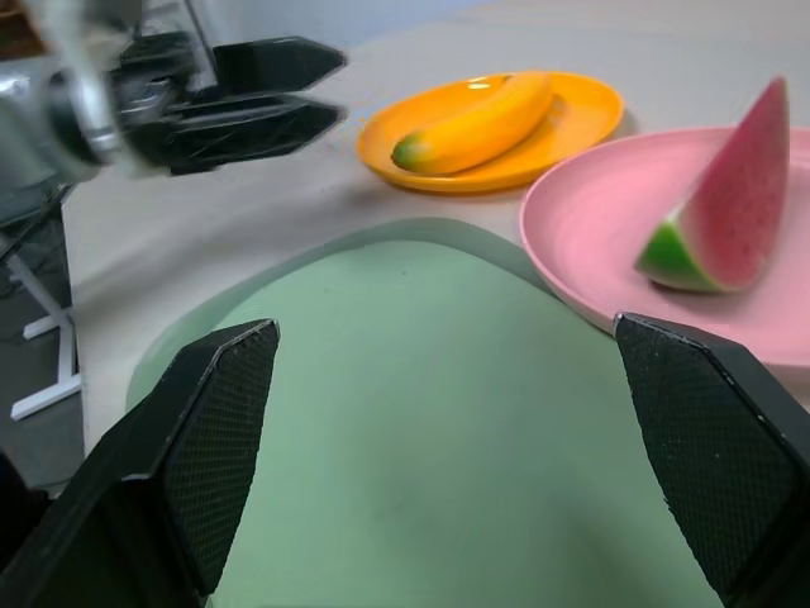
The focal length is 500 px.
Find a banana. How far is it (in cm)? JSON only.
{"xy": [460, 142], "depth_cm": 32.9}
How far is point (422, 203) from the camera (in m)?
0.33
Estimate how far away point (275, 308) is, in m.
0.27
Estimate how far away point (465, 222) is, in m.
0.30
